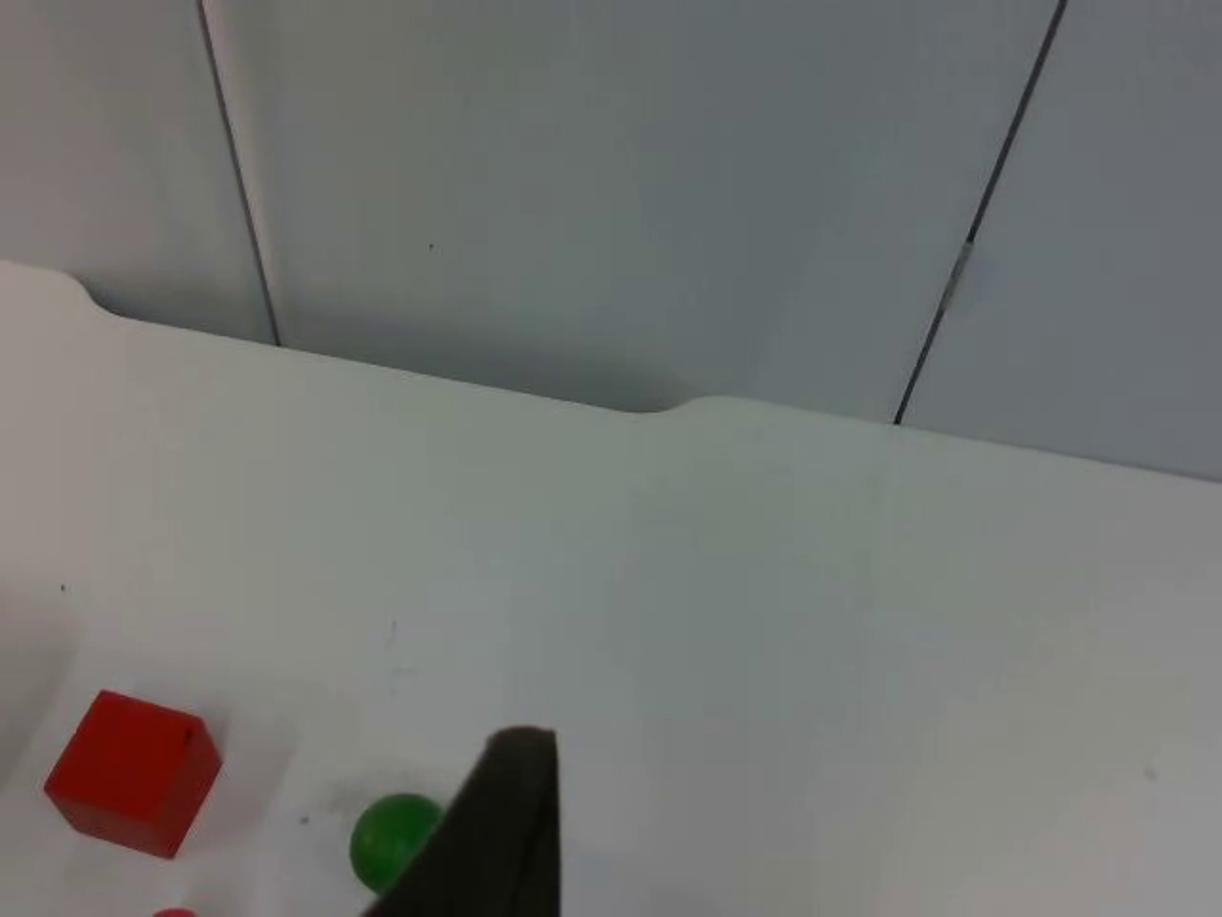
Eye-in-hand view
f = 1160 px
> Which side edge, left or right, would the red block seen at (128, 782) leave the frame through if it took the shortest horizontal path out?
left
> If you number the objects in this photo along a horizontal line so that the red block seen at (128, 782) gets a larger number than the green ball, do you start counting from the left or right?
right
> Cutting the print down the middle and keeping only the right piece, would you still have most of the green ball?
no
